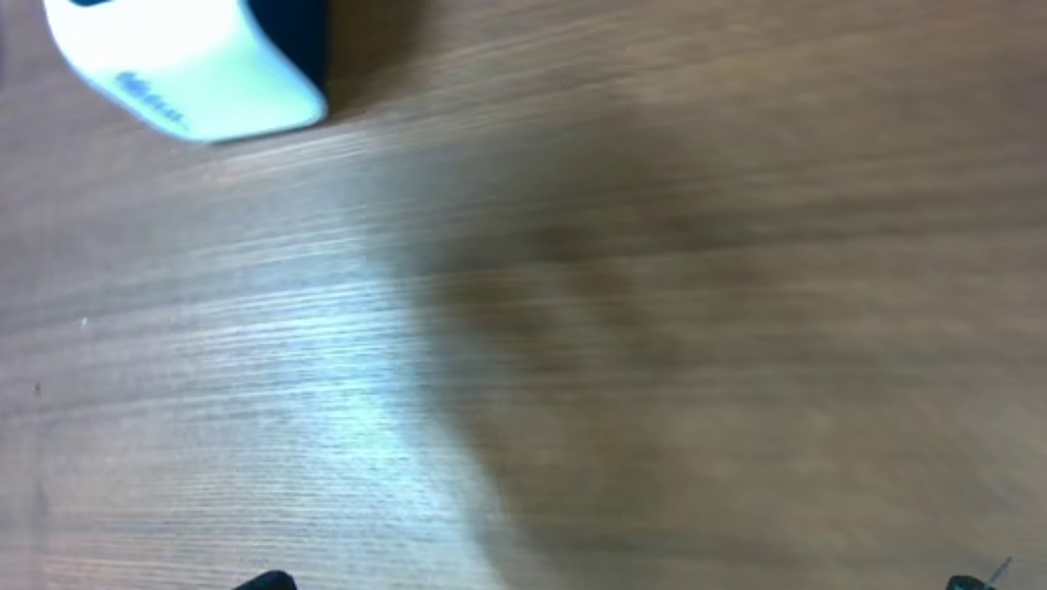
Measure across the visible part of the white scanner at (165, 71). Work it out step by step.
True size: about 9.1 cm
Edge pixels: (76, 71), (324, 71)
Apparent size = 324 - 76 = 248 px
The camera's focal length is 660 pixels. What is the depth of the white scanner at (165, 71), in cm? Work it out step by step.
Distance = focal length * true size / apparent size = 660 * 9.1 / 248 = 24.2 cm
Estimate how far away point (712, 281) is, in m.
0.218
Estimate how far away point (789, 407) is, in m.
0.206
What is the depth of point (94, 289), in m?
0.313
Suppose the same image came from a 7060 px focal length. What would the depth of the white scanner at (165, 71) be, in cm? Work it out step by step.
Distance = focal length * true size / apparent size = 7060 * 9.1 / 248 = 259.1 cm
